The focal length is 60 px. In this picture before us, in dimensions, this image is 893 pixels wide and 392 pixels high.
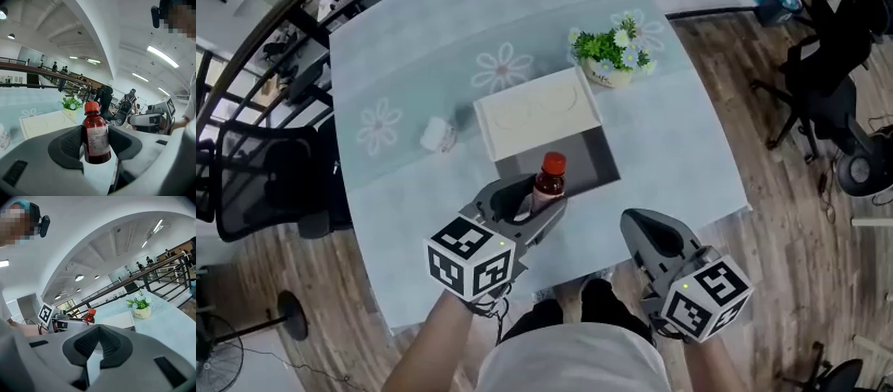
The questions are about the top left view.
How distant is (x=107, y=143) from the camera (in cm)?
8.1

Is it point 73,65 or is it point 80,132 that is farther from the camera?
point 73,65

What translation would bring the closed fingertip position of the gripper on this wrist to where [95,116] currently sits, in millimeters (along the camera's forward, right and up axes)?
(-12, -7, 21)

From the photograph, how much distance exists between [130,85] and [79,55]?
549.6cm

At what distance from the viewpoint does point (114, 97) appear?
5.214 meters

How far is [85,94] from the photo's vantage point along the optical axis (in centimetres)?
224.1

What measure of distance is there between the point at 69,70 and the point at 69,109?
263.15 inches

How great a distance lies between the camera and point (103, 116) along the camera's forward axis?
1420 mm

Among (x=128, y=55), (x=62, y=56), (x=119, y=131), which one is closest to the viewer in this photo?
(x=119, y=131)

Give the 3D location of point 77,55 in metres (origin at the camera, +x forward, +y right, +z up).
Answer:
(4.812, -1.994, 4.225)

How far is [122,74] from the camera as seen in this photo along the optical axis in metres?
4.742

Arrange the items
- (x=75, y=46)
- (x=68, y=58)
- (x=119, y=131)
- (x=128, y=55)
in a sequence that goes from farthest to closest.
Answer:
(x=68, y=58)
(x=75, y=46)
(x=128, y=55)
(x=119, y=131)

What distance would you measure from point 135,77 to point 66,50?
6864 millimetres

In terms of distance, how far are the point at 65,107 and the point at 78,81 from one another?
1.100m

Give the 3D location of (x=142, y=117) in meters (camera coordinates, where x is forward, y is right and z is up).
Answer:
(0.136, 0.123, -0.053)

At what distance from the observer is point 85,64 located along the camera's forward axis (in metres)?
5.212

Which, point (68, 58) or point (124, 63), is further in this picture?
point (68, 58)

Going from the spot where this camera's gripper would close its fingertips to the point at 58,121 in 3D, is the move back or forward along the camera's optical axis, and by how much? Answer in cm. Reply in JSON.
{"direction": "forward", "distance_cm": 13.3}

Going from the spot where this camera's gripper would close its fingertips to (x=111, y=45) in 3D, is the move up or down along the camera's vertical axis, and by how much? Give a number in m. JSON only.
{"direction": "up", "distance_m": 2.079}

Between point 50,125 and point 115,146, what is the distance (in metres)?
0.273

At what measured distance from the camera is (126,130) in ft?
0.240

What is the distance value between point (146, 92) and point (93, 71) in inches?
207.81

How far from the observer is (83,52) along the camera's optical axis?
13.448 feet

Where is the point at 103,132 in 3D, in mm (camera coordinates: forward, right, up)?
(85, 9, -55)

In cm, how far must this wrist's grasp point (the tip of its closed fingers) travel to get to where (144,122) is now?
13.1

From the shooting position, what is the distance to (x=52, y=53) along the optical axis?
11.761 feet
